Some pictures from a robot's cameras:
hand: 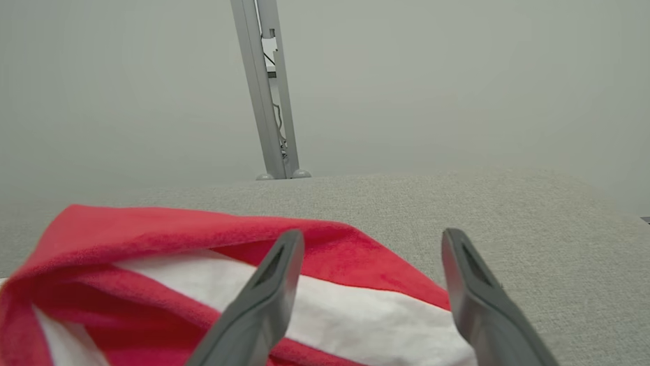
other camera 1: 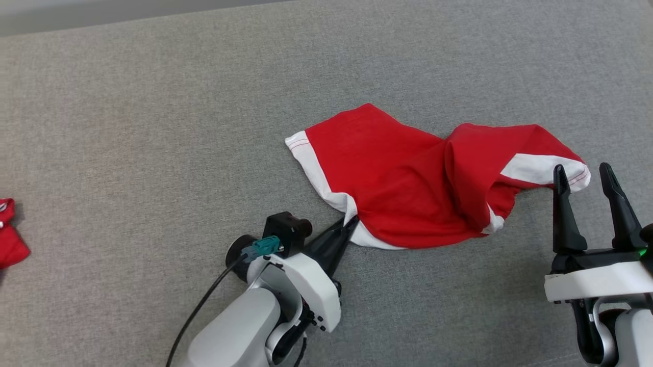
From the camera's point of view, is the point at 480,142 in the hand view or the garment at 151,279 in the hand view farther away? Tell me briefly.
The point at 480,142 in the hand view is further away.
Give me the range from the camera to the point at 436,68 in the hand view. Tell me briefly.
It's about 64.4cm away.
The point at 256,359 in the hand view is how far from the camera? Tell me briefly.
About 6.9cm from the camera.
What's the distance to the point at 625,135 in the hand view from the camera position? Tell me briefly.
It's 68.8cm away.
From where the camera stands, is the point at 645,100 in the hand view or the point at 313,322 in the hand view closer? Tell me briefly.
The point at 313,322 in the hand view is the nearer one.
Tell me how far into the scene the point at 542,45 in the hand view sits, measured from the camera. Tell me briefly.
Depth: 61.8cm.
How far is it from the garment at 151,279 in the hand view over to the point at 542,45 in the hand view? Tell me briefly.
74.3cm
